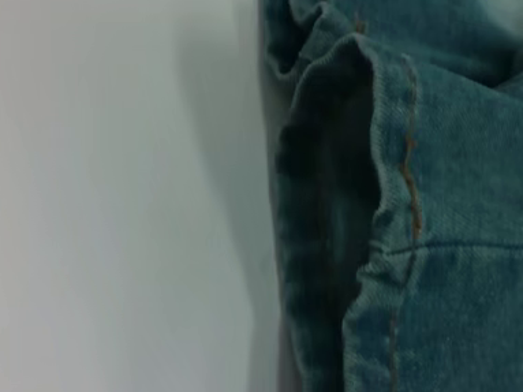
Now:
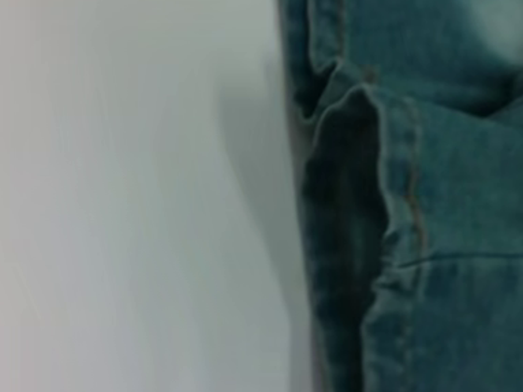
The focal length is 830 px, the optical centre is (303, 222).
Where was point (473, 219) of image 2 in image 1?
[471, 203]
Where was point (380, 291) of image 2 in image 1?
[366, 281]
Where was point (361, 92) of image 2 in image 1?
[352, 42]
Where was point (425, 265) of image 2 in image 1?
[420, 252]
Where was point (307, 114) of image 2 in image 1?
[285, 68]
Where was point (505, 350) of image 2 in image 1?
[498, 356]
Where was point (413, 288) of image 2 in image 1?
[405, 279]
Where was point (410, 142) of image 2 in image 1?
[408, 104]
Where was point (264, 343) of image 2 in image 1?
[223, 337]
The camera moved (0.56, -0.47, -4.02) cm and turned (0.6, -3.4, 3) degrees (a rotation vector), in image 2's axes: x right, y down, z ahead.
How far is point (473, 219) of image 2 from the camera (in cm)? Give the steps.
Match in image 1: (471, 203)
Lens distortion: small
With the camera's turn undone = (471, 203) rotated by (-0.6, 3.4, -3) degrees = (522, 201)
Disparity in x = 522 - 473 = 49 px
Pixels from centre = 522 - 303 = 219 px
Depth = (focal length * move right - pixels from centre * move ahead) / disparity = (830 * 0.56 - 219 * (-4.02)) / 49 = (464.8 - (-880.38)) / 49 = 1345.18 / 49 = 27.5 cm
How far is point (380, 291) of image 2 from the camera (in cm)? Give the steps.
Match in image 1: (366, 281)
Lens distortion: small
With the camera's turn undone = (366, 281) rotated by (-0.6, 3.4, -3) degrees = (419, 285)
Disparity in x = 419 - 380 = 39 px
Pixels from centre = 419 - 303 = 116 px
Depth = (focal length * move right - pixels from centre * move ahead) / disparity = (830 * 0.56 - 116 * (-4.02)) / 39 = (464.8 - (-466.32)) / 39 = 931.12 / 39 = 23.9 cm
